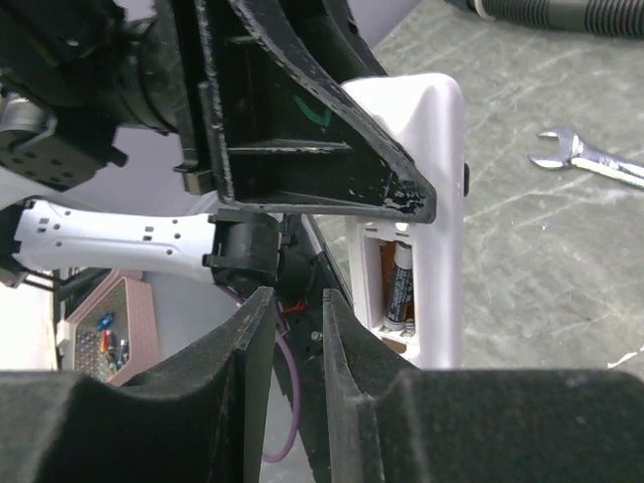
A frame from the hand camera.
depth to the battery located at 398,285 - 18.1 centimetres.
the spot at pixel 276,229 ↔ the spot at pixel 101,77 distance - 27.7 centimetres.
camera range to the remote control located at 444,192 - 15.5 centimetres.
